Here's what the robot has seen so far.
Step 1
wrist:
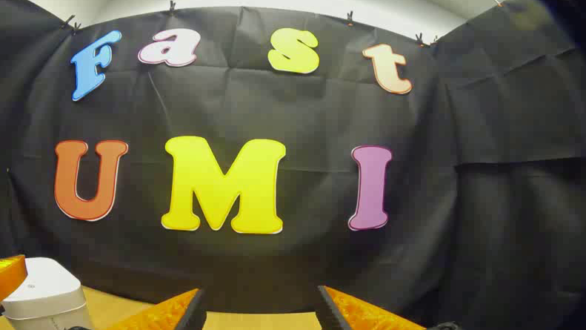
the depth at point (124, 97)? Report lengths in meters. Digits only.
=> 0.621
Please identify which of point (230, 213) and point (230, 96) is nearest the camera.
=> point (230, 213)
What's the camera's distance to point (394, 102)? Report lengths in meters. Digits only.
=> 0.841
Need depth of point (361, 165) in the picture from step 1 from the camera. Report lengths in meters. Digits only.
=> 0.747
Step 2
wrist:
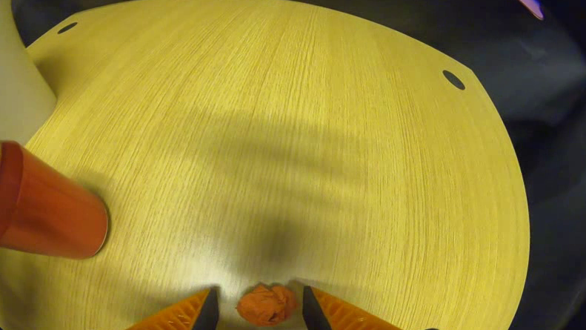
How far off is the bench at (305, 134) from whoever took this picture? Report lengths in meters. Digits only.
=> 0.195
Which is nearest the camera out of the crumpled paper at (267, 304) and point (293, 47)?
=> crumpled paper at (267, 304)
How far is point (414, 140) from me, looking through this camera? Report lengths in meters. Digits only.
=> 0.227
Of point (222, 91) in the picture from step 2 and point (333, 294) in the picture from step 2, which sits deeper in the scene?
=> point (222, 91) in the picture from step 2
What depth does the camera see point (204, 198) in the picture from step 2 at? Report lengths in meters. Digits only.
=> 0.150
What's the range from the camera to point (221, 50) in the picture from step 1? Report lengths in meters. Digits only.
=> 0.777
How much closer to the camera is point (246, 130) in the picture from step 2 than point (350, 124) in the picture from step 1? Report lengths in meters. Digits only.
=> 0.603
